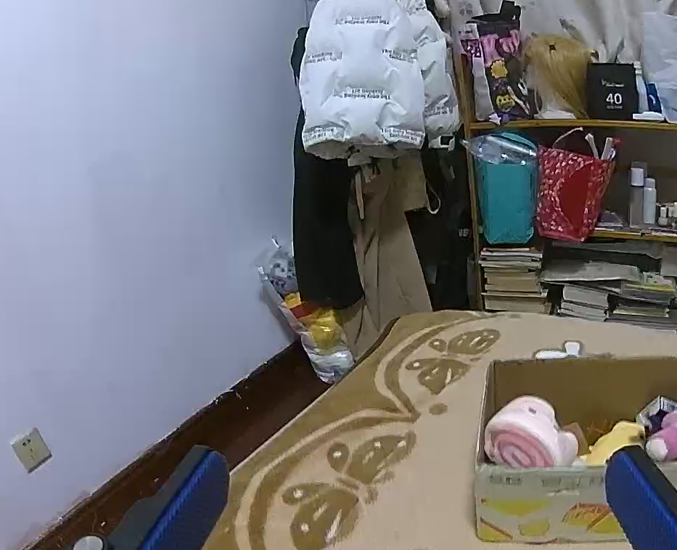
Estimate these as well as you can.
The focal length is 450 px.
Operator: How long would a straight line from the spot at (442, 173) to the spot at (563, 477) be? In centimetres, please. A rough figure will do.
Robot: The distance is about 127 centimeters.
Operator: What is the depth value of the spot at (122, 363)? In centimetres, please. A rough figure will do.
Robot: Its depth is about 107 centimeters.
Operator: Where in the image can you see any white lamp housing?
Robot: I'd need a view that shows the white lamp housing, and this one doesn't.
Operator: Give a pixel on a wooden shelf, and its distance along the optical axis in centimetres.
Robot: (619, 235), 109 centimeters
